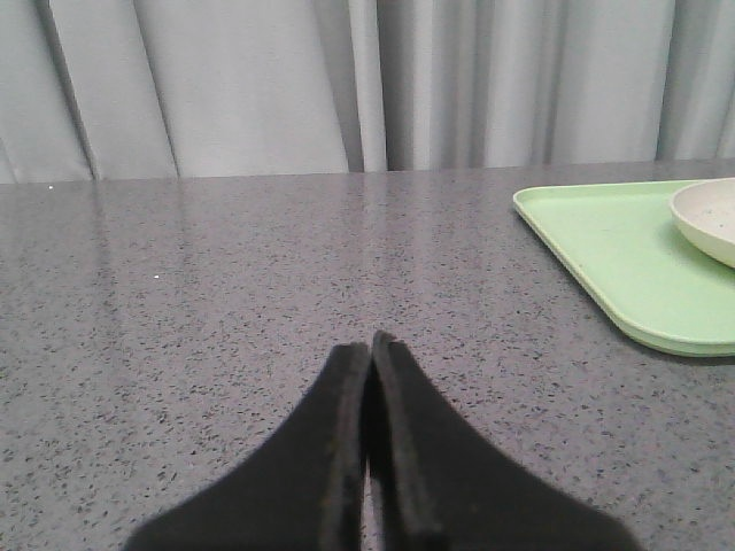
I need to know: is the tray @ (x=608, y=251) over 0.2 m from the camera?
yes

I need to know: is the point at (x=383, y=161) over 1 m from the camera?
no

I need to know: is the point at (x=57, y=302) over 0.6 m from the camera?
no

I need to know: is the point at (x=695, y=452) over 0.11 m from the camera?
yes

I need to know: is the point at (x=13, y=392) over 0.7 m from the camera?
no

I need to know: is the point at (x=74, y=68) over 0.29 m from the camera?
yes

